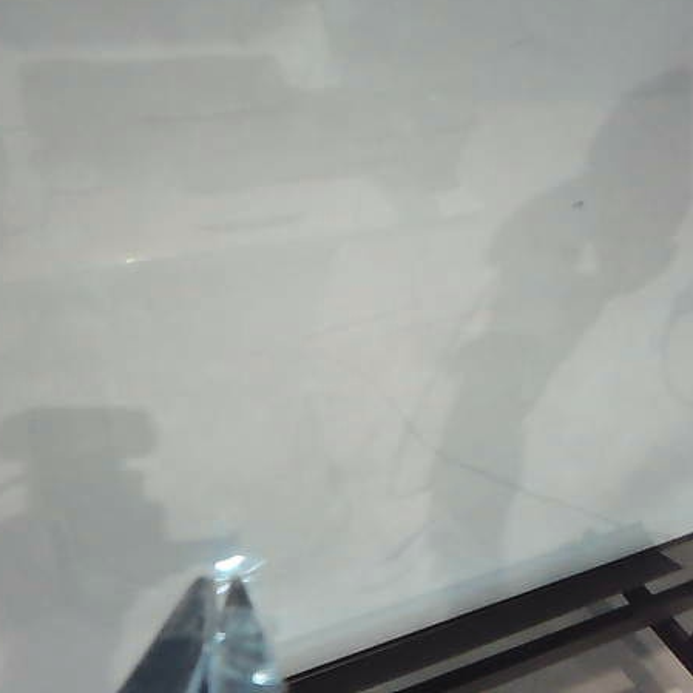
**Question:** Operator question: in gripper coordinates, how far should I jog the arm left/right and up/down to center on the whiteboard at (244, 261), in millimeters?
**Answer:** left: 19, down: 86

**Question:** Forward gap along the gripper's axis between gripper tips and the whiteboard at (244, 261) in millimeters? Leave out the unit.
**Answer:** 310

